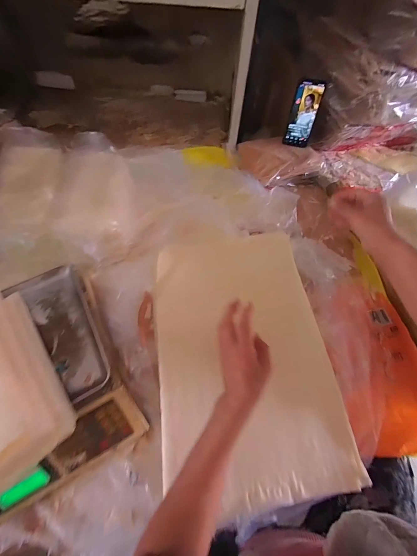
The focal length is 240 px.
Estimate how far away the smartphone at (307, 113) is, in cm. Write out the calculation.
Edges: (314, 79), (292, 146)
Actual size across the view ~ 20.0 cm
Size in pixels = sqrt((314 - 292)**2 + (146 - 79)**2) = 71 px
Depth = focal length * actual size / size in pixels = 240 * 20.0 / 71 = 67.6 cm
